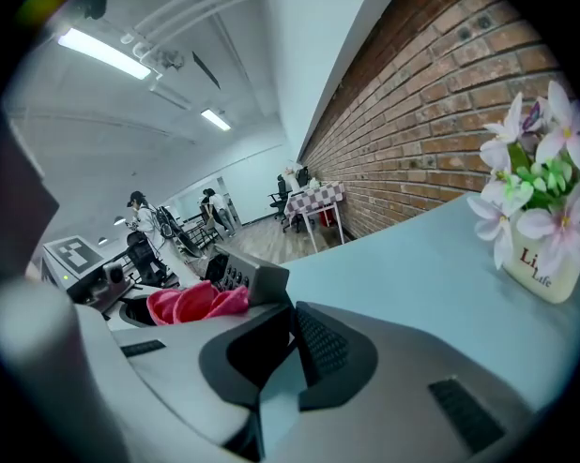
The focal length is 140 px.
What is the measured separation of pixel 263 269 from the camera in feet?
0.303

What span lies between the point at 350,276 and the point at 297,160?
142.30 inches

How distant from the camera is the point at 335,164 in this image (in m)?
1.334

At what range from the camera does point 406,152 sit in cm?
44.7

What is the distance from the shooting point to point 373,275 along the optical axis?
18.1cm

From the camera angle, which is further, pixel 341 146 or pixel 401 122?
pixel 341 146

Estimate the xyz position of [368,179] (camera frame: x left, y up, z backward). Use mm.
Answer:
(-530, 353, -847)

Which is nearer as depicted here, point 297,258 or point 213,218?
point 297,258

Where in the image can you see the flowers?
(541, 192)

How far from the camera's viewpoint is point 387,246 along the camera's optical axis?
0.221 m

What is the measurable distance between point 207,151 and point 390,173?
469.5 centimetres

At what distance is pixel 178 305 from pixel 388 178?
902 millimetres

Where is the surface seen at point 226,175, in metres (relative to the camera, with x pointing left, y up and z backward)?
(1.899, 1.665, -3.858)

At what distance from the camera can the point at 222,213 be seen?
365.2cm

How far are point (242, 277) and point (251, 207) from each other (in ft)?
14.170

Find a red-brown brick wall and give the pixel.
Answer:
[434,113]

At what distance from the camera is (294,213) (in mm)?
1431

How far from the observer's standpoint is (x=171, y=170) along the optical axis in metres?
3.637

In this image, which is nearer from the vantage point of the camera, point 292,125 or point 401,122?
point 401,122
